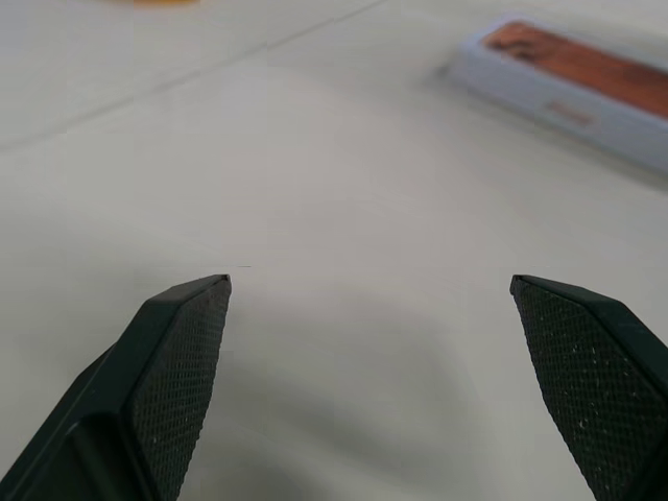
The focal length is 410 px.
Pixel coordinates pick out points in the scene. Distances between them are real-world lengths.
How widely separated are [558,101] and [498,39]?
0.261 feet

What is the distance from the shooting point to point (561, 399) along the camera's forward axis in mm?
80

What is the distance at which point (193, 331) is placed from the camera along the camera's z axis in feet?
0.256

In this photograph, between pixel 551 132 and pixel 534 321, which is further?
pixel 551 132

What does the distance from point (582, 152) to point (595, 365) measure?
0.777 ft

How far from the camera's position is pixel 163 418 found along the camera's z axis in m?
0.064

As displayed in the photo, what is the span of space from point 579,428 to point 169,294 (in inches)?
3.19

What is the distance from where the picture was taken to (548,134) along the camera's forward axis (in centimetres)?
27.1

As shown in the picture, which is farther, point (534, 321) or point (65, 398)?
point (534, 321)

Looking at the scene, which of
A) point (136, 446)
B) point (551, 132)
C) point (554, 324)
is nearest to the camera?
point (136, 446)

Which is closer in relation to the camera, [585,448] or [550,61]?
[585,448]

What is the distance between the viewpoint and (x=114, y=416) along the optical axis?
0.055 meters

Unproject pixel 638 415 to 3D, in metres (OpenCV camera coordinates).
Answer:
(0.045, 0.024, 0.061)

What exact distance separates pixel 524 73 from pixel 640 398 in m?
0.273

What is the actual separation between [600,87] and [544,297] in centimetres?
26.7

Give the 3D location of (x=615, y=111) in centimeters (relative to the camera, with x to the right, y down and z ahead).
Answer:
(17.6, -9.0, 25.6)

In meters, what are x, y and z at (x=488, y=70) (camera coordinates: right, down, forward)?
(0.108, -0.128, 0.286)

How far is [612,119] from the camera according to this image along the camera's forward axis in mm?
256

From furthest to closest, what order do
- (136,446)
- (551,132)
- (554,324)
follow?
1. (551,132)
2. (554,324)
3. (136,446)

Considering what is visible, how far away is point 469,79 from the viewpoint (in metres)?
0.296

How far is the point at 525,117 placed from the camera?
0.930ft

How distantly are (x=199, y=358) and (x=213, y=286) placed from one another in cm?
1.7

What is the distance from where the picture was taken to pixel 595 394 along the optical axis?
7.0 cm
